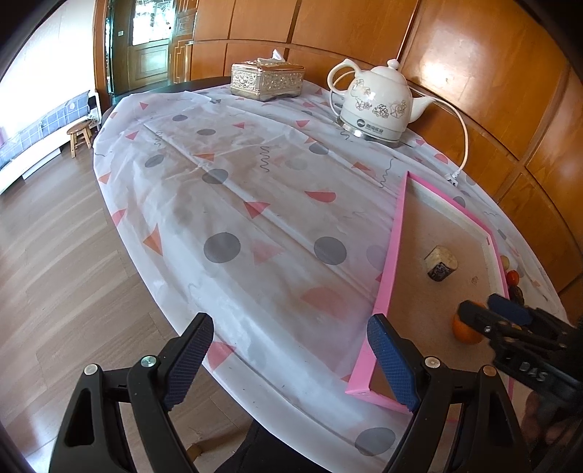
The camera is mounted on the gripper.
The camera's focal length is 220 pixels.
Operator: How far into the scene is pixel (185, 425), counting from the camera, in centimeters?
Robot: 43.8
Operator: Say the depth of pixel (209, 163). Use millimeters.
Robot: 247
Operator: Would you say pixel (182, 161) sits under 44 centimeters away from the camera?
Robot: Yes.
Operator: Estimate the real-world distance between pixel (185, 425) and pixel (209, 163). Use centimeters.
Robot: 65.6
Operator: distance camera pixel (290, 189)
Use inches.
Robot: 9.5
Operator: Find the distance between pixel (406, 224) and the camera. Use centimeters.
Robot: 24.2
